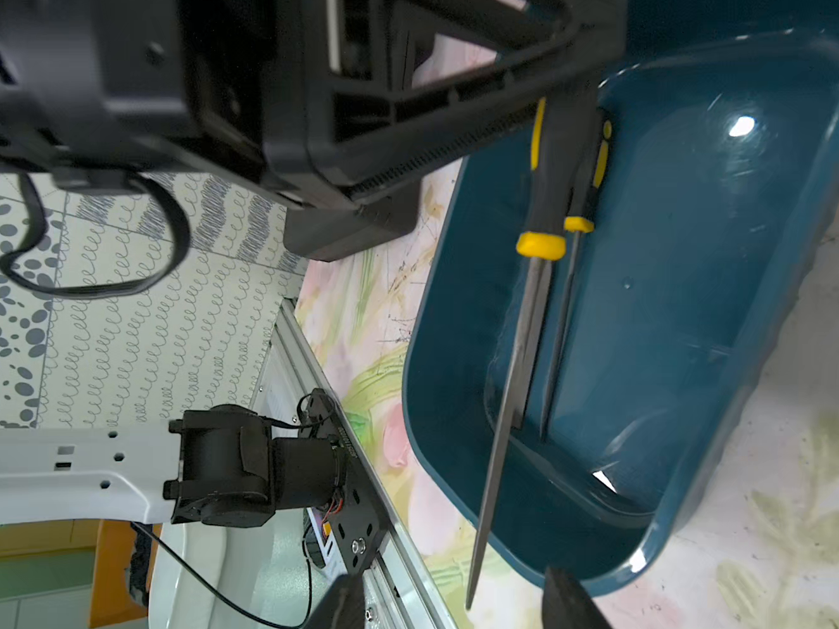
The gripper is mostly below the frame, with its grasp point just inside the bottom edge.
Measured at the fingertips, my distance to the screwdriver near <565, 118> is 4.6 in.
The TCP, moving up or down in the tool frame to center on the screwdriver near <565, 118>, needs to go 3.5 in up.
